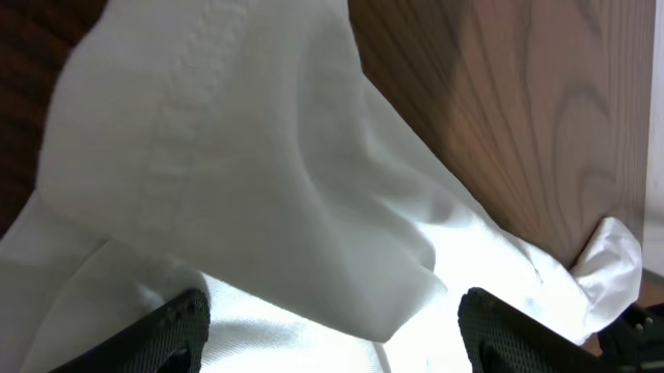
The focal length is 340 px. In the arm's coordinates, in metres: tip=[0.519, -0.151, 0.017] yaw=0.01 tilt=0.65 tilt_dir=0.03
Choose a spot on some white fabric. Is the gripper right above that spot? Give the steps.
White fabric: pixel (236, 162)
Spot straight below the gripper: (310, 285)
Gap right in the picture ≈ -0.016 m
Gap up in the picture ≈ 0.042 m
Picture right, in the arm's axes = (cos(yaw), sin(yaw)) = (cos(0.01), sin(0.01)) = (1.000, 0.010)
Picture up, in the arm's axes = (-sin(yaw), cos(yaw)) = (-0.010, 1.000)
Move = gap right × picture right + gap up × picture up = -0.016 × (1.000, 0.010) + 0.042 × (-0.010, 1.000) = (-0.016, 0.042) m
Goal = tip + move = (0.519, -0.151) + (-0.016, 0.042) = (0.503, -0.109) m
Distance to move = √((-0.016)² + 0.042²) = 0.045 m
Lined up (within 0.02 m)? 0.045 ≥ 0.02, so no
